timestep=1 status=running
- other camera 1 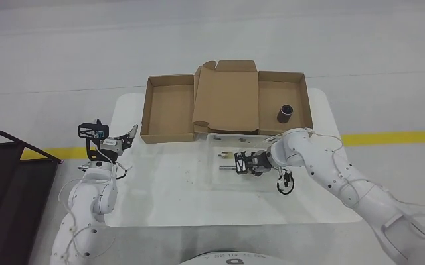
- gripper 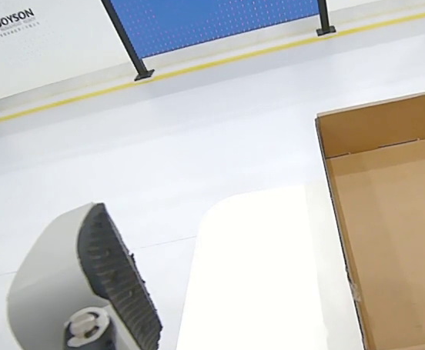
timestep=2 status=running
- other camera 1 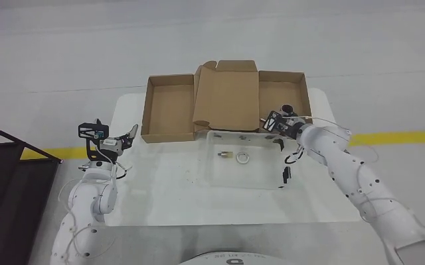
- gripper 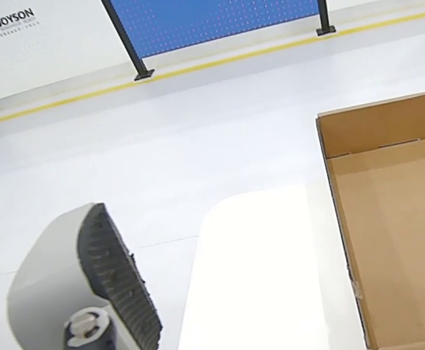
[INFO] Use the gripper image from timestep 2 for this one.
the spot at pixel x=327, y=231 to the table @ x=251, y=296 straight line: 0.11 m
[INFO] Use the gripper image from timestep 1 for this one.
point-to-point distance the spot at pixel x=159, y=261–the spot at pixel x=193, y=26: 2.09 m
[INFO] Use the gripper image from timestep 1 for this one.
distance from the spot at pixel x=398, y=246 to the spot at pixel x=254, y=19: 2.89 m
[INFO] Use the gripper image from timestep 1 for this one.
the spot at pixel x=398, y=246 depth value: 0.34 m
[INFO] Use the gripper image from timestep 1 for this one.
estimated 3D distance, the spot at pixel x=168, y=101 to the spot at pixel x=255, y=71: 0.61 m
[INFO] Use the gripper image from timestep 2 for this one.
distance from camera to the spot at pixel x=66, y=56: 3.07 m
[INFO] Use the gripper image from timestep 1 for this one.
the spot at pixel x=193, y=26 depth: 2.99 m
